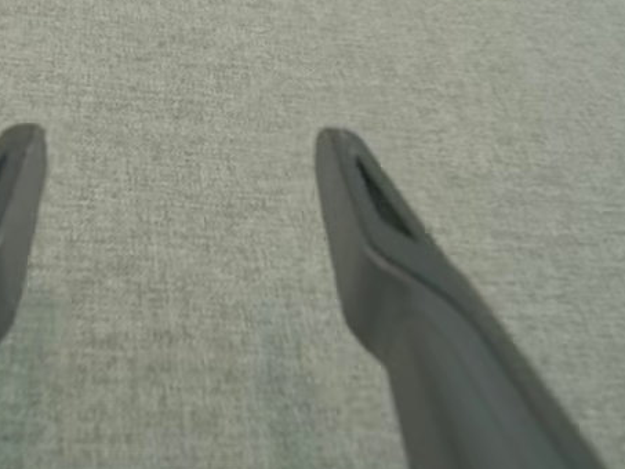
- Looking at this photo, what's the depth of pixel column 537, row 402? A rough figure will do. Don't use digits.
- Seven centimetres
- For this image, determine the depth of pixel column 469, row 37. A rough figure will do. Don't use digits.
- Twenty-two centimetres
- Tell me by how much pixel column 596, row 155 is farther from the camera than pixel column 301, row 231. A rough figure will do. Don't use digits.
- Five centimetres
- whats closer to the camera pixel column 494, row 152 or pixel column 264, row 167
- Pixel column 264, row 167
